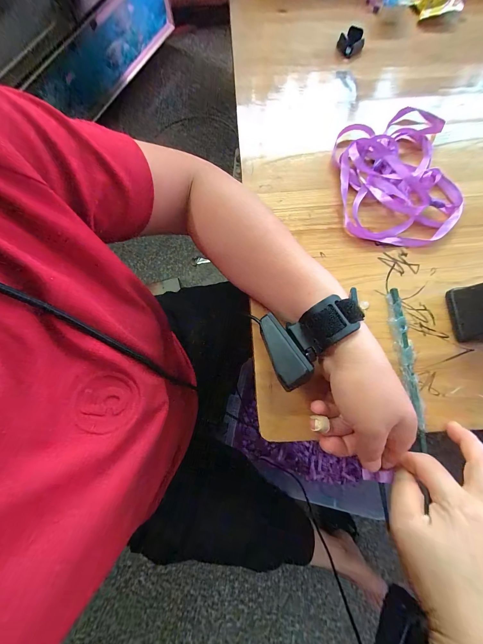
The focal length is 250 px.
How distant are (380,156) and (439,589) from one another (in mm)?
422

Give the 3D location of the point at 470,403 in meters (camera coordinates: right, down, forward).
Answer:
(0.241, 0.086, 0.262)

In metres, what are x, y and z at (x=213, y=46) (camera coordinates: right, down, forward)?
(-0.169, -1.661, 1.500)

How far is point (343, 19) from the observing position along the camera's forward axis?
0.395 m

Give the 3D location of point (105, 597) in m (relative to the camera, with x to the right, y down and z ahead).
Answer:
(-0.431, 0.872, 0.790)

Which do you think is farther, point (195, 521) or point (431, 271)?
point (195, 521)

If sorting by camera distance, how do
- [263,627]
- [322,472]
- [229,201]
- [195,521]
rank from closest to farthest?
[229,201] < [195,521] < [322,472] < [263,627]

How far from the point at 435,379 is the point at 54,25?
75.08 inches

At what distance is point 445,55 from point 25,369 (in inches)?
28.03

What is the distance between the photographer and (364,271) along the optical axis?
0.295 metres

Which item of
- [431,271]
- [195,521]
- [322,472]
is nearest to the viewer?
[431,271]

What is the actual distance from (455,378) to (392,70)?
18.05 inches

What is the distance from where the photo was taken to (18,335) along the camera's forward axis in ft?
0.526

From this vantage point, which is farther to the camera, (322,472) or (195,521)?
(322,472)

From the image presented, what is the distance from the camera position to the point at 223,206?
0.819 ft

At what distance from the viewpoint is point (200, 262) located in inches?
43.57

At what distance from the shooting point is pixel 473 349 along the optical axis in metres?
0.275

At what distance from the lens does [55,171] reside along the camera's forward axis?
0.178m

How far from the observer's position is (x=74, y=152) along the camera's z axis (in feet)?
0.618

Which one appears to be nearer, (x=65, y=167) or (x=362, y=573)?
(x=65, y=167)

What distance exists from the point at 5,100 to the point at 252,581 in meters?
1.193

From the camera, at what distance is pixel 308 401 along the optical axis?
262 mm

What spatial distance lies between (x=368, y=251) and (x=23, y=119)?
1.096ft
